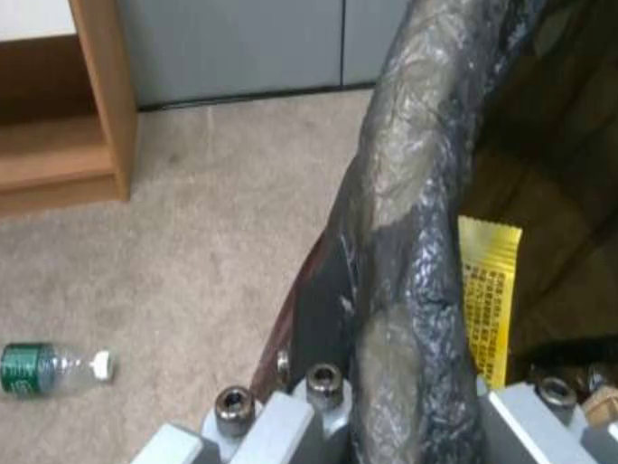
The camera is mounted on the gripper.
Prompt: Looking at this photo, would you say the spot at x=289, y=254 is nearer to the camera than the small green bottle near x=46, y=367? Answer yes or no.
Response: no

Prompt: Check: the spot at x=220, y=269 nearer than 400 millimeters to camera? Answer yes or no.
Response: no

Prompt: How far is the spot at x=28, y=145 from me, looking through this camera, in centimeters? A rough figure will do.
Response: roughly 94 centimeters

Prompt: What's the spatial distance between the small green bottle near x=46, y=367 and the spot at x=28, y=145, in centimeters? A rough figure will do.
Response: roughly 48 centimeters

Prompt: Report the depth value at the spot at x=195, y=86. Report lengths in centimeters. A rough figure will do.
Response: roughly 117 centimeters

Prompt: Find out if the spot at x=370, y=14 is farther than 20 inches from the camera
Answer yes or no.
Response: yes

